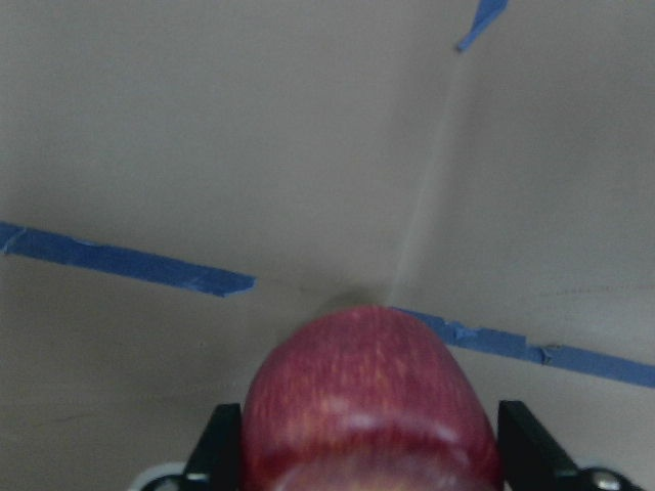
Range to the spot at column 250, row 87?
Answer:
Around 0.160 metres
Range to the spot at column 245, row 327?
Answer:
Around 0.175 metres
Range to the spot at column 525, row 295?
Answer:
Around 0.186 metres
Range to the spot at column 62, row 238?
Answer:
Around 0.162 metres
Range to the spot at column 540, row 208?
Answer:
Around 0.180 metres
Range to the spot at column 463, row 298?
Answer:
Around 0.183 metres
